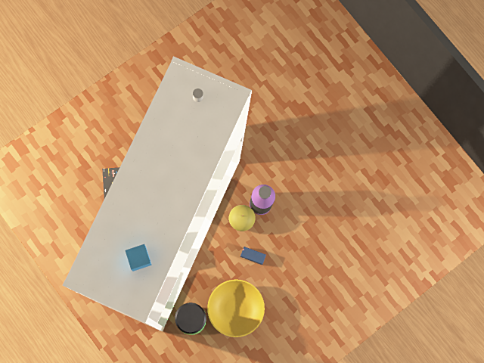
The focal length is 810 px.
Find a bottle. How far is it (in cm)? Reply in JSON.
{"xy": [262, 199], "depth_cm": 197.1}
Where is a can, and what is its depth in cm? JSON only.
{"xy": [190, 318], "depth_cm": 193.0}
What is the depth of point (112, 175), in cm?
207.8
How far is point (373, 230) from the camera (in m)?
2.106
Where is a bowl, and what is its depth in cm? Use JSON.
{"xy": [236, 308], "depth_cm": 204.5}
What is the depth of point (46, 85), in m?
2.969
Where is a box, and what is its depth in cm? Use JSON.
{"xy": [252, 255], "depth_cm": 205.5}
